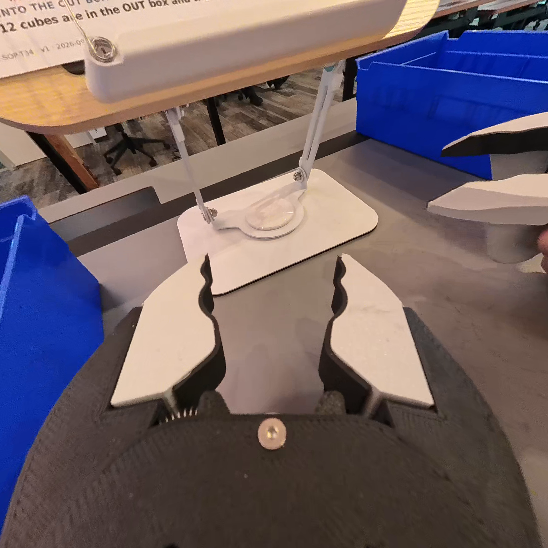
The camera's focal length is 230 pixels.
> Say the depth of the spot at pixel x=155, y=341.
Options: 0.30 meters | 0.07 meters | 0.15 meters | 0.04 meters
0.07 meters
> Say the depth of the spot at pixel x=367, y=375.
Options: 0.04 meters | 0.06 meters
0.06 meters
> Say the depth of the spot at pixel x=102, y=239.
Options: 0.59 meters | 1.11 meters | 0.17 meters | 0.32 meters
0.32 meters
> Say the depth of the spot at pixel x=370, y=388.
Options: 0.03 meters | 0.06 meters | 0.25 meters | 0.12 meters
0.06 meters
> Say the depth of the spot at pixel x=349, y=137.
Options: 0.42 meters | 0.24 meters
0.42 meters
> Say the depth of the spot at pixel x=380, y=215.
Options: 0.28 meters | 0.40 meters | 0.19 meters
0.28 meters
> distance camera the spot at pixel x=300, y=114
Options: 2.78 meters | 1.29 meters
2.78 meters
